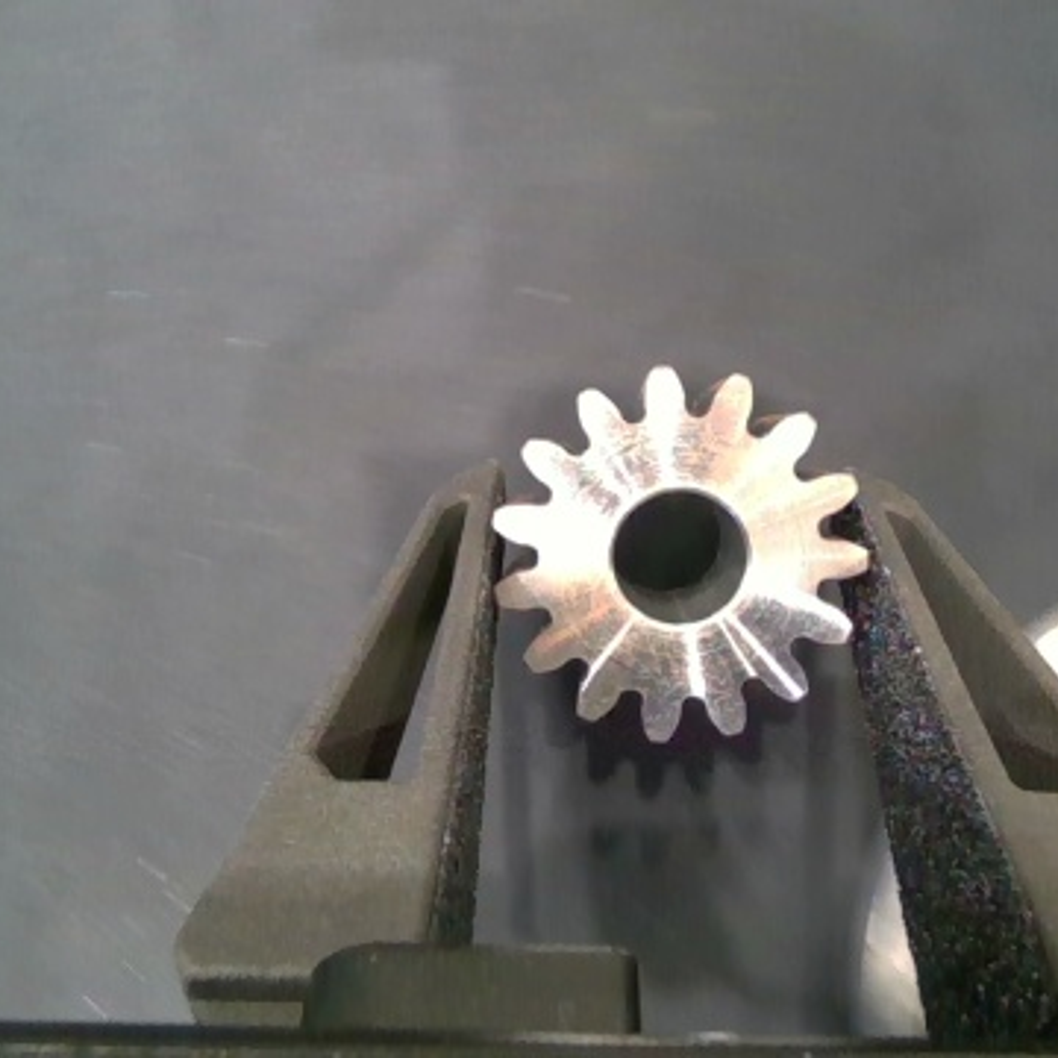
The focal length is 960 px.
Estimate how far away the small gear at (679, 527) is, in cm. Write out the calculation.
True span ~ 3.9 cm
Edges: (673, 371), (686, 699)
Apparent span = sqrt((686 - 673)**2 + (699 - 371)**2) = 328 px
Distance from the camera = focal length * true span / apparent span = 960 * 3.9 / 328 = 11.4 cm
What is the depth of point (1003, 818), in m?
0.074
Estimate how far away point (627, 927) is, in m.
0.147
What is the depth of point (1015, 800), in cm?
7.5
